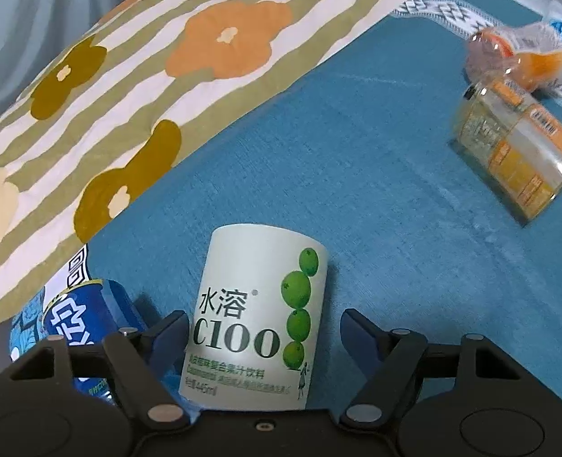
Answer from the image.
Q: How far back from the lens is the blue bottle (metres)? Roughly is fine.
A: I'd estimate 0.15 m.
